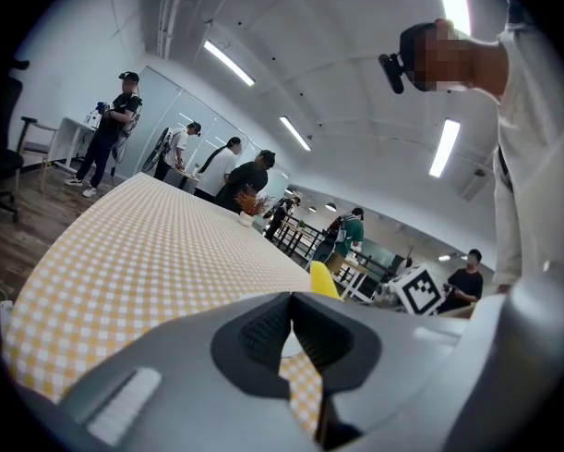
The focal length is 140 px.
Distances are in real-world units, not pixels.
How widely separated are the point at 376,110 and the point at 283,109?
247.6 cm

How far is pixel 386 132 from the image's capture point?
2353 mm

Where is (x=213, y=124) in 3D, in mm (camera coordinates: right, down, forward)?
(-1697, -2469, 2760)

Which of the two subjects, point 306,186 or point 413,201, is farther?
point 306,186

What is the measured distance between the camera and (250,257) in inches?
20.34

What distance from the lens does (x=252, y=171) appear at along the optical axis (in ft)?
4.965

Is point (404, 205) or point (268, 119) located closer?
point (404, 205)

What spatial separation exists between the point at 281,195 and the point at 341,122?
3.168 m

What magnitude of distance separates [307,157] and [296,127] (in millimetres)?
1364

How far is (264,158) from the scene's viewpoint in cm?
156.2

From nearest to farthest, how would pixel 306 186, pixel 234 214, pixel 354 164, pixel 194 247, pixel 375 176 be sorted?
pixel 194 247 → pixel 234 214 → pixel 375 176 → pixel 354 164 → pixel 306 186

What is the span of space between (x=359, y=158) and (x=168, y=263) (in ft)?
15.655

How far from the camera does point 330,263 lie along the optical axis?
230.0 centimetres

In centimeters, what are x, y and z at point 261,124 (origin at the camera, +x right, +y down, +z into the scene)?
(-61.8, -297.3, 351.0)

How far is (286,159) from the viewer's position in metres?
4.632

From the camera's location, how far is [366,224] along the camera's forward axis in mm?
5816

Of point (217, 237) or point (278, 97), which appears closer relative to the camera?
point (217, 237)

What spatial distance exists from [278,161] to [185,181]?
3.008 meters

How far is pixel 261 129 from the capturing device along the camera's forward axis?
3.598 m

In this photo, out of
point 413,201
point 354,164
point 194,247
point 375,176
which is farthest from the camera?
point 354,164

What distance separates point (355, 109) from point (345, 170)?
1.851 metres

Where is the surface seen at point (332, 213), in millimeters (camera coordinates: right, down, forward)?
(2022, -511, 5328)

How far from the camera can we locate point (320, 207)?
224.95 inches
